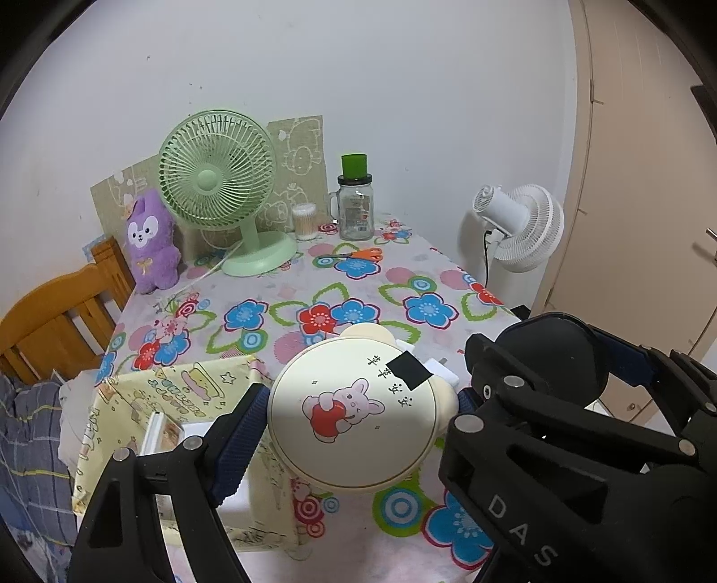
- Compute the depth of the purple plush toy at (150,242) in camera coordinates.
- The camera is 444mm from the purple plush toy at (150,242).
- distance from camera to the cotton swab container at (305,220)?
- 588mm.
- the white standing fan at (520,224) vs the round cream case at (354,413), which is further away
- It would be the white standing fan.
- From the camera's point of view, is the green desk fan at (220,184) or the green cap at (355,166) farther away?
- The green cap is the farther one.
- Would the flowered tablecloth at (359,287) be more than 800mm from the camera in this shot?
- no
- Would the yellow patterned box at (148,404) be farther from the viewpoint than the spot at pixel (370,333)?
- yes
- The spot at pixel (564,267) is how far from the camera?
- It's about 1039mm away.
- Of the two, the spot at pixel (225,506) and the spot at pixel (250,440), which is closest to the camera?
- Going with the spot at pixel (250,440).
